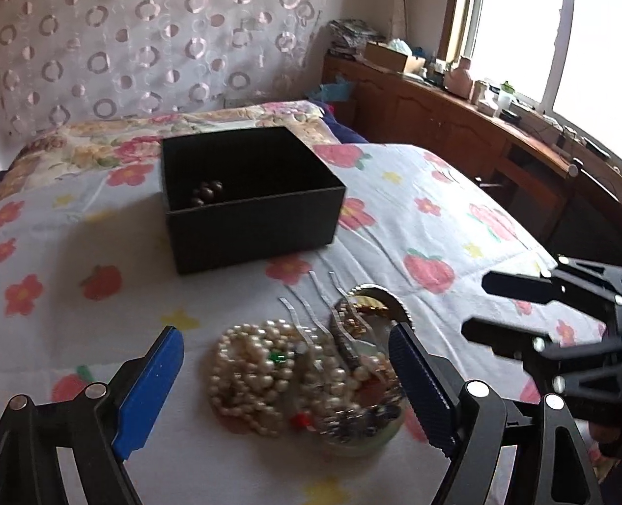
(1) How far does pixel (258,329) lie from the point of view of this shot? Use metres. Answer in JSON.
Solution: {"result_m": 0.173}
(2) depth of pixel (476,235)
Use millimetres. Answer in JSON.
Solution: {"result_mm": 306}
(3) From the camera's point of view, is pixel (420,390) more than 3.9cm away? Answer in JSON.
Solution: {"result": true}
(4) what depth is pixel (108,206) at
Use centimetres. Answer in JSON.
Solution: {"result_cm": 24.5}
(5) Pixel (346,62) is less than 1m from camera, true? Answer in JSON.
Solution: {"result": false}
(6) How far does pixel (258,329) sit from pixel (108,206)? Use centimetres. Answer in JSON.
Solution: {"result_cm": 20.2}
